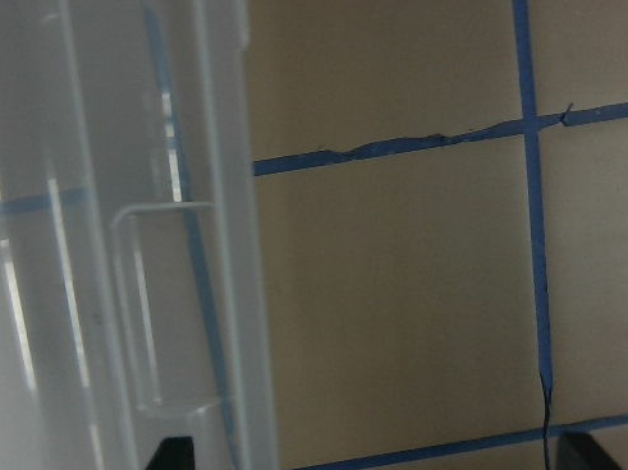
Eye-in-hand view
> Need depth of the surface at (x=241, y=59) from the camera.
38.5 cm.
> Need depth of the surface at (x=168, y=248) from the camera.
41.5 cm.
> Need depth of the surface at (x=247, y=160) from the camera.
40.1 cm.
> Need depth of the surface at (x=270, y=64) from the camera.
38.6 cm.
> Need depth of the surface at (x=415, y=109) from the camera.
39.4 cm.
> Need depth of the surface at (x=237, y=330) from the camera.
43.1 cm.
